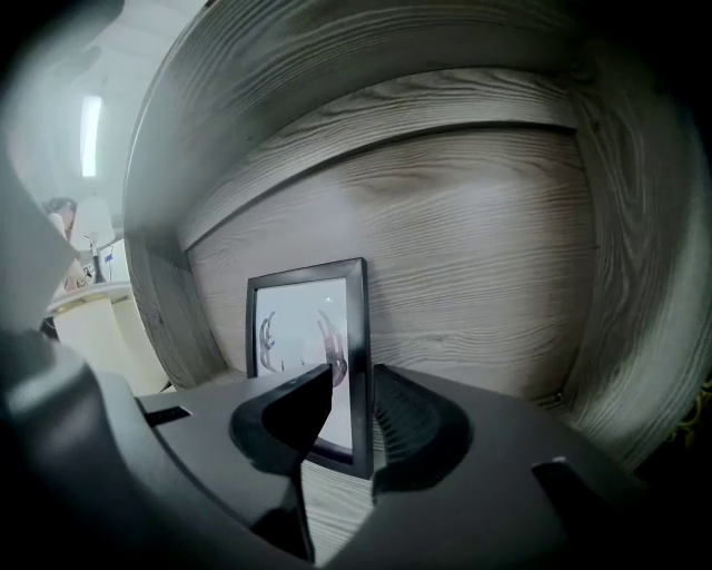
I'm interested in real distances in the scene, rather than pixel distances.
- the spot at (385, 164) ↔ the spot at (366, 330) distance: 13.7 cm
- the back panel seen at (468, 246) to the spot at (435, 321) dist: 7.0 cm
